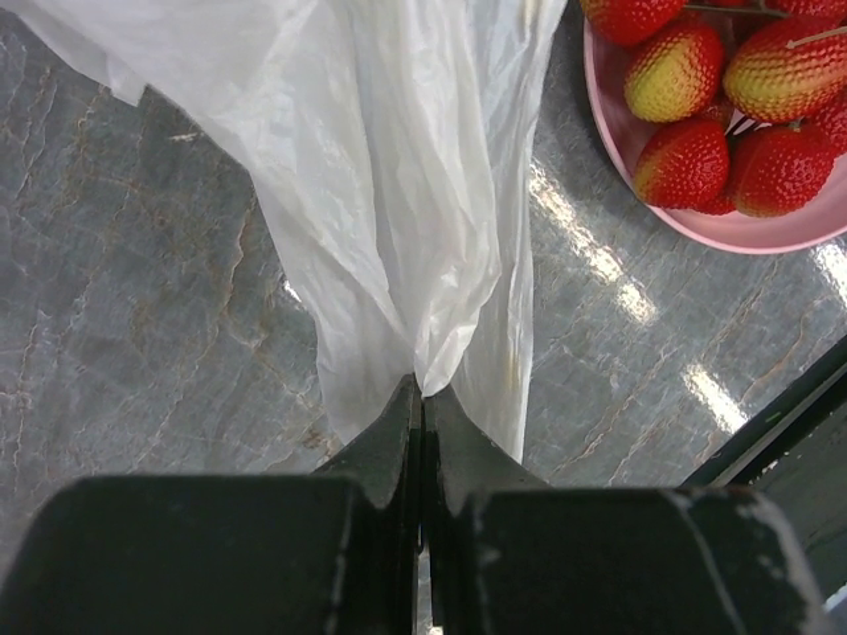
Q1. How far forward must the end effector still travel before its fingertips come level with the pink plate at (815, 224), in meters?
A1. About 0.125 m.

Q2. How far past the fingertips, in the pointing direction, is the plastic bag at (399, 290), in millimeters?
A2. Something like 27 mm.

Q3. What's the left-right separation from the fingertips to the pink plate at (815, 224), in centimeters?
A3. Maybe 20.0 cm to the right.

